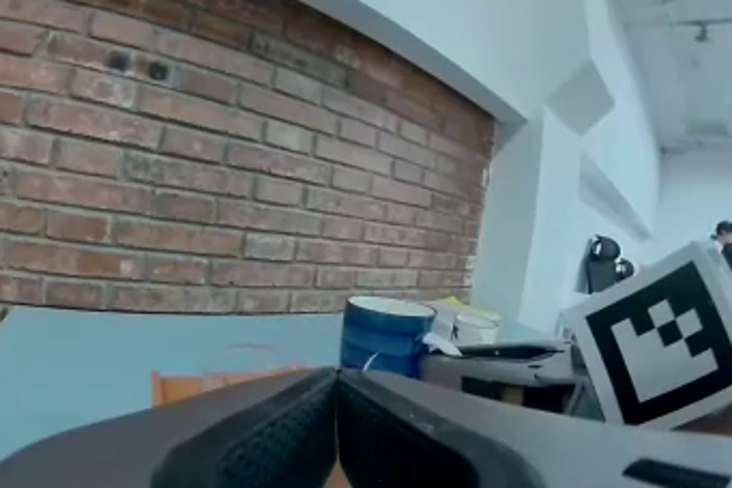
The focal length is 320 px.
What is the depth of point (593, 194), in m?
1.839
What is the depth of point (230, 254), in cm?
61.6
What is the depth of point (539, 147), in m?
0.935
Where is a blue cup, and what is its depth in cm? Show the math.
Position in the image: (381, 332)
Edge pixels: (344, 329), (422, 341)
Size in pixels = √((422 − 344)² + (341 − 329)²) = 79 px
Actual size ≈ 5.9 cm
Distance from the camera = focal length × actual size / size in pixels = 320 × 5.9 / 79 = 23.9 cm
